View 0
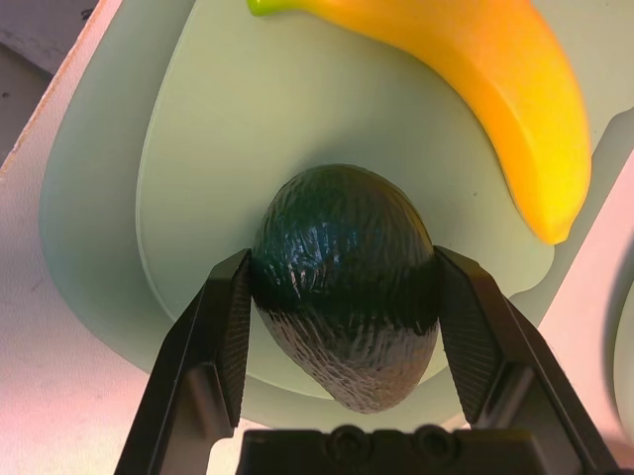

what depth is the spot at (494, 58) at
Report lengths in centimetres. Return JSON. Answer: {"result_cm": 14.4}
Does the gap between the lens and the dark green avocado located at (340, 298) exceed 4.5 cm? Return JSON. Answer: {"result": true}
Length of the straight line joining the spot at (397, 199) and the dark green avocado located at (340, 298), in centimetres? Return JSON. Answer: {"result_cm": 3.6}
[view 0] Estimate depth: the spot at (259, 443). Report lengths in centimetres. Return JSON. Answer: {"result_cm": 6.1}
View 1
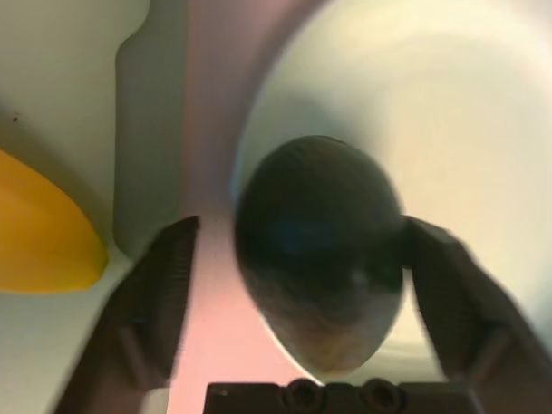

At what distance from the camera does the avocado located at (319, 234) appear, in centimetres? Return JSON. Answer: {"result_cm": 10.9}
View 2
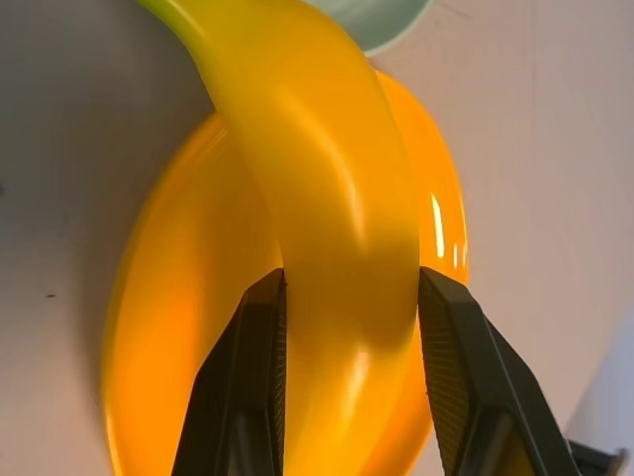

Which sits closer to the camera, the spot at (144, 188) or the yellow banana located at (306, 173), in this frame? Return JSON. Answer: {"result": "yellow banana located at (306, 173)"}
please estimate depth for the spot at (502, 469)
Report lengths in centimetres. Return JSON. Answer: {"result_cm": 8.1}
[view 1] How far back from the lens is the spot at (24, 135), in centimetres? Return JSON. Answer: {"result_cm": 10.7}
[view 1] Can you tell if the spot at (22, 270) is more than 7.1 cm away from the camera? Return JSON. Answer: {"result": true}
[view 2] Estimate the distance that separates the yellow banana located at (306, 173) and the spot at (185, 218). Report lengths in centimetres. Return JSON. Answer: {"result_cm": 4.8}
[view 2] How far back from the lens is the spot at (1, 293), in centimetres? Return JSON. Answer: {"result_cm": 10.6}
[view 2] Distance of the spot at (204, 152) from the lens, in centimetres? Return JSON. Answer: {"result_cm": 14.0}
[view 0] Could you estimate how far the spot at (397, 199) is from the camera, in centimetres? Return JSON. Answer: {"result_cm": 11.9}
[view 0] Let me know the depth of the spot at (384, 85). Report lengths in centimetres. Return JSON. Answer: {"result_cm": 15.2}
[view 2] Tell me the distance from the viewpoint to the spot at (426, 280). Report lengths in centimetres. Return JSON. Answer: {"result_cm": 12.1}
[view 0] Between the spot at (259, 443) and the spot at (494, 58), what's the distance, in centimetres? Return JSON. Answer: {"result_cm": 15.0}
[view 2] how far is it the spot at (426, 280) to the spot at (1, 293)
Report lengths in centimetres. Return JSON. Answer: {"result_cm": 10.1}
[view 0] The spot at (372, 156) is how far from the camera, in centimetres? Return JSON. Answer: {"result_cm": 15.7}
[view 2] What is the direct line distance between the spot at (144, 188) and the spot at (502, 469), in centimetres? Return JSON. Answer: {"result_cm": 10.9}
